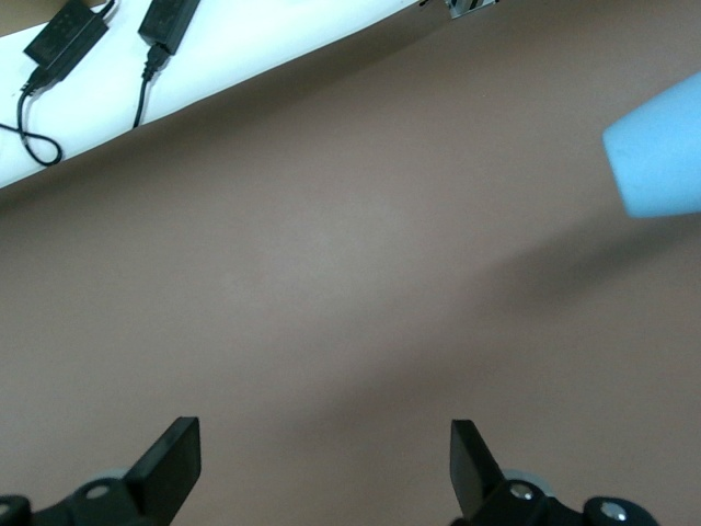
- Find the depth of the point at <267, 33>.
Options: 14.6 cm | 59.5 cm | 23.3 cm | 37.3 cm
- 59.5 cm
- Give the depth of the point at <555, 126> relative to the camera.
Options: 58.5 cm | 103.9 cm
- 58.5 cm
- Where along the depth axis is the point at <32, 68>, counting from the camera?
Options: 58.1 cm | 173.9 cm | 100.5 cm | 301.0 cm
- 58.1 cm
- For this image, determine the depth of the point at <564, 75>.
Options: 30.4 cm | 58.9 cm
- 58.9 cm
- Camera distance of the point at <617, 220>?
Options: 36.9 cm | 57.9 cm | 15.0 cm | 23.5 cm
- 57.9 cm
